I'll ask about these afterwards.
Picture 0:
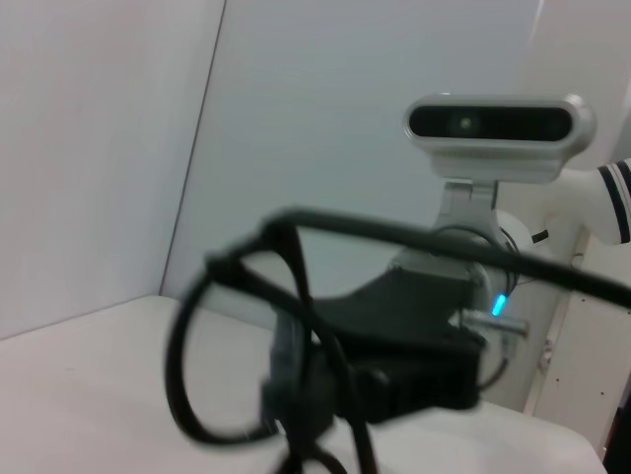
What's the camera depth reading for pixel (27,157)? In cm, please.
52.0 cm
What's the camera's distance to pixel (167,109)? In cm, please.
73.1 cm
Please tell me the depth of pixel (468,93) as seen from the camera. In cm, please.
73.6 cm
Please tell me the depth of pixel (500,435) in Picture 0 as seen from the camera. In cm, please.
65.8 cm
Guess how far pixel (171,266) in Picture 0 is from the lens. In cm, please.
85.0 cm
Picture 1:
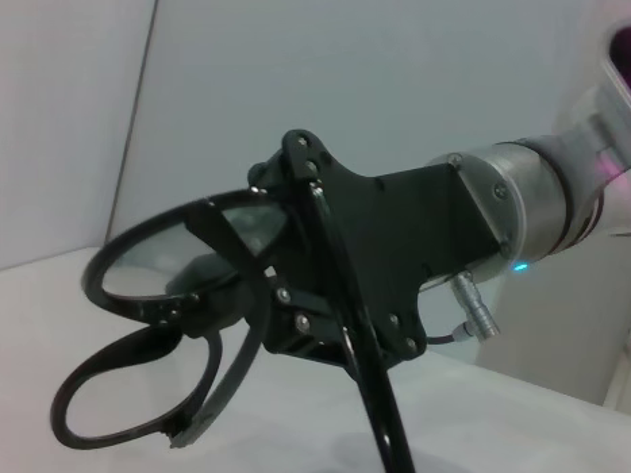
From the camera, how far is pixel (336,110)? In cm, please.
77.2 cm
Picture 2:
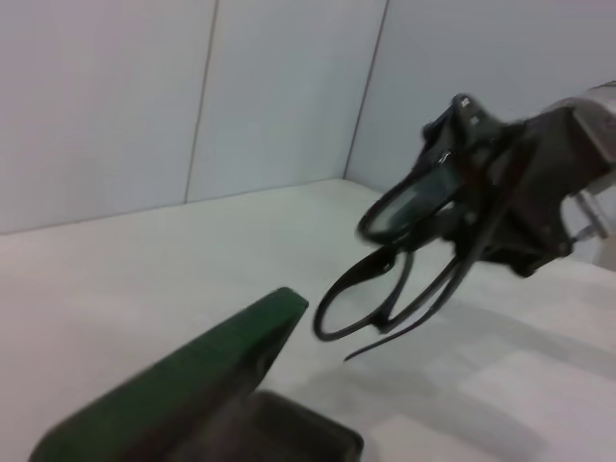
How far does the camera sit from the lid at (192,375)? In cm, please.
21.3 cm
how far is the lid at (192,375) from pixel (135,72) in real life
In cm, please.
36.9 cm
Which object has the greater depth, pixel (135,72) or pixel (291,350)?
Pixel (135,72)
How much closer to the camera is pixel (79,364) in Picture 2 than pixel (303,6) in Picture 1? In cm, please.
43.2 cm
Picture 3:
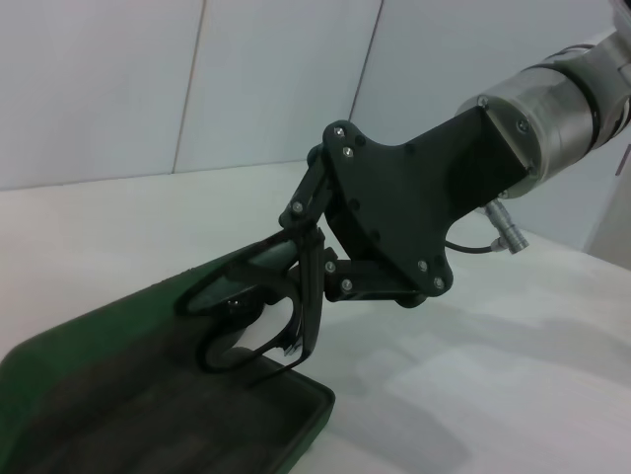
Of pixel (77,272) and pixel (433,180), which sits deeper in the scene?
Pixel (77,272)
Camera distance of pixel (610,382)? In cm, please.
45.7 cm
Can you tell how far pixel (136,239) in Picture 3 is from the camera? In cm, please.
46.6 cm
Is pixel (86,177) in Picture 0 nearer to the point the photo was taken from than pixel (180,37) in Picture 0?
Yep
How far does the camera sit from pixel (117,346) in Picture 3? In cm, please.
19.7 cm
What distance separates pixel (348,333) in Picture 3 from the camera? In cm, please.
41.5 cm
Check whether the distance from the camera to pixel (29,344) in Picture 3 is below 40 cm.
Yep
